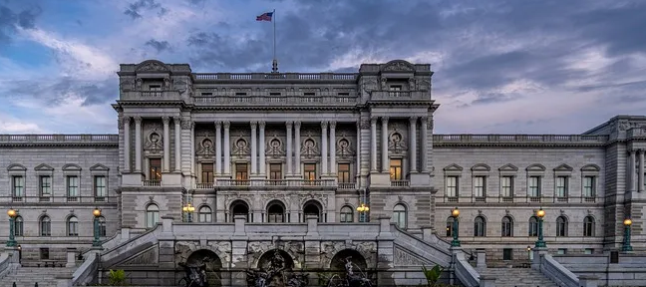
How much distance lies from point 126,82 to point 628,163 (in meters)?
53.1

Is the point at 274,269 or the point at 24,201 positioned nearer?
the point at 274,269

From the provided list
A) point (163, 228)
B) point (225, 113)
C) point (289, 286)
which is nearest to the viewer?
point (289, 286)

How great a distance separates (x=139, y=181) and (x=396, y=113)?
26447 mm

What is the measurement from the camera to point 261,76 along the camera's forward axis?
183 feet

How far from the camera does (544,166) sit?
59.6 m

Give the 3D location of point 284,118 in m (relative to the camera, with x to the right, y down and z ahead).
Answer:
(-4.01, -2.62, 53.66)

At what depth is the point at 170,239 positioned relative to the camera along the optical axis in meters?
36.2

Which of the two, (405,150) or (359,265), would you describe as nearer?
(359,265)

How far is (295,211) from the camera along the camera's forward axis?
50.3m

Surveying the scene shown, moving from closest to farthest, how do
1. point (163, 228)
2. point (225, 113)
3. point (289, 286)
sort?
1. point (289, 286)
2. point (163, 228)
3. point (225, 113)

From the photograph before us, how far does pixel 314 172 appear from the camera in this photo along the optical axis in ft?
181

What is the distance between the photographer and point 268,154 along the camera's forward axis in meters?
54.6

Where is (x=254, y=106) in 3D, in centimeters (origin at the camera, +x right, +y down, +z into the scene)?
(-702, -382, 5302)

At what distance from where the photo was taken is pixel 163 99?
50.6 m

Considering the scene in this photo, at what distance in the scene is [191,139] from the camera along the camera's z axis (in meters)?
52.7

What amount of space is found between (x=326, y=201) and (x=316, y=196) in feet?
3.58

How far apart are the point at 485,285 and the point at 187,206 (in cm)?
2920

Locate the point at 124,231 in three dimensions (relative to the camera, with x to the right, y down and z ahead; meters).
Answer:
(-14.80, 6.56, 37.70)

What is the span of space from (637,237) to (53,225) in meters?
61.5

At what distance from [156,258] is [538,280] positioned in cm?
2464

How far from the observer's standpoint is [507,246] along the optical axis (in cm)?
5849

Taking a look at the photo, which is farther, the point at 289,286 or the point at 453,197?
the point at 453,197
